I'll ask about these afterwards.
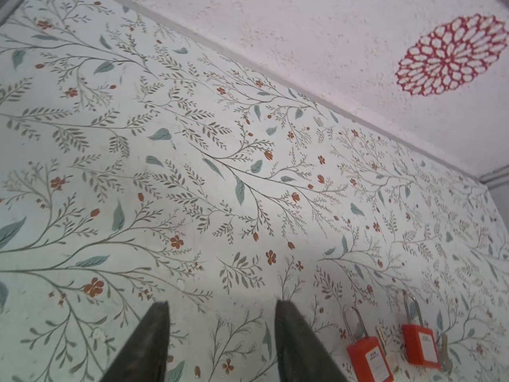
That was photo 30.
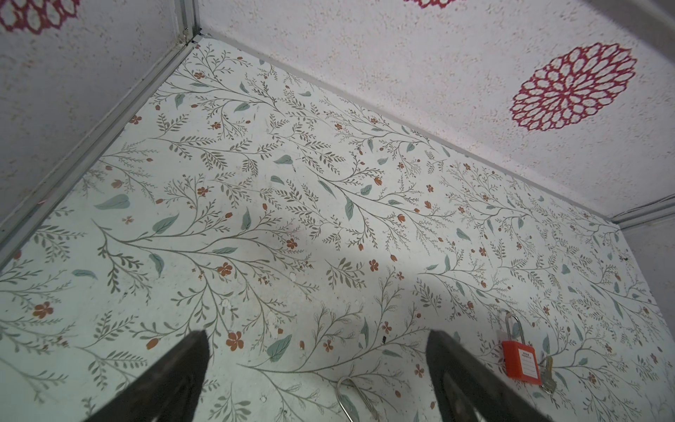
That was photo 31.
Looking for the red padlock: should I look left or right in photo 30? Right
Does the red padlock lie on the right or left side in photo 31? Right
